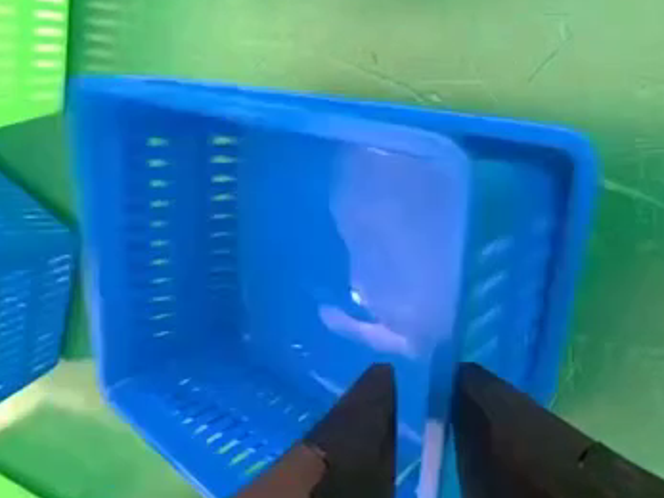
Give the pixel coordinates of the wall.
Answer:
(418, 451)

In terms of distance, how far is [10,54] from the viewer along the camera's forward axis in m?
0.271

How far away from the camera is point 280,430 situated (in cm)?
20.0

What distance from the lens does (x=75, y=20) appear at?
0.955ft

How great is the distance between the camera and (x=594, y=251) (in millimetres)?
177

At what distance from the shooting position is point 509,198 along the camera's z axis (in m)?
0.114

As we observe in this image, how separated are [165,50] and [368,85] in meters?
0.100

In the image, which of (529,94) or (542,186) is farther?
(529,94)

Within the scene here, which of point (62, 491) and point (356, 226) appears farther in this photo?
point (62, 491)

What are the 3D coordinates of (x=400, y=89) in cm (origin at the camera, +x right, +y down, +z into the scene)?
(2.3, -5.2, 20.3)

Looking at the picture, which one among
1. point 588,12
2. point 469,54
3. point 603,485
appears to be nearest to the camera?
point 603,485

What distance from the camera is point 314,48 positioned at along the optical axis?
220 mm

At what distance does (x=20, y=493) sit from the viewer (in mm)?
397

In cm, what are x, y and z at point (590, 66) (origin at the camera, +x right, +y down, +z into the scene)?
(7.1, -5.0, 16.9)

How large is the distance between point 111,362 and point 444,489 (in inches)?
5.52

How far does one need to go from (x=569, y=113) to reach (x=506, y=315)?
7.9cm

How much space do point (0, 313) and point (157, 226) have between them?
126mm

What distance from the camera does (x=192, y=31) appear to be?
252mm
